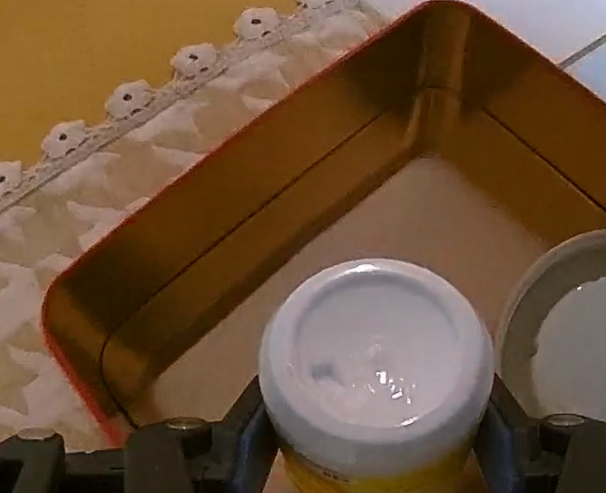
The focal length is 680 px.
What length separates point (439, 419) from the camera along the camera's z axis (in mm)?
113

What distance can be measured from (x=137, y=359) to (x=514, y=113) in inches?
6.57

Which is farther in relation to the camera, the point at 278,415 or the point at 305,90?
the point at 305,90

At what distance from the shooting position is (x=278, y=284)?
9.93 inches

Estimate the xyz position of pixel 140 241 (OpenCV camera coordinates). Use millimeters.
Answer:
(-52, -2, 213)

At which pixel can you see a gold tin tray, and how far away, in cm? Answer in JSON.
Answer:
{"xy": [290, 140], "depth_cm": 23.4}

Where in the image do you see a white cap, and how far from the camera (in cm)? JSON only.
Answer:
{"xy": [376, 349], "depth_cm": 12.3}

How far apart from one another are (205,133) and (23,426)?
0.142 metres

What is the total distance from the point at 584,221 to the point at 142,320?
17.0 centimetres

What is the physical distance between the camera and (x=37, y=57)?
1.037 feet

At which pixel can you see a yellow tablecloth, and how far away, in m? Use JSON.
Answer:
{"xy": [18, 22], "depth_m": 0.328}

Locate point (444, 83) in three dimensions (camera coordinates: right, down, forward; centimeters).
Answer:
(5.6, -6.4, 26.0)

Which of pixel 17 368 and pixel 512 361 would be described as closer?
pixel 512 361

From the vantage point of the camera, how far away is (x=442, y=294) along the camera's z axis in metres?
0.128

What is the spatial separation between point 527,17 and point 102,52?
207 mm

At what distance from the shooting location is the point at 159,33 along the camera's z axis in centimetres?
31.4

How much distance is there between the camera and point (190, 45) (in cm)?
30.8

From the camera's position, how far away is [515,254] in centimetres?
24.8

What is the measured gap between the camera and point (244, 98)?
0.954 ft

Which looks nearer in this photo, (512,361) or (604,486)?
(604,486)
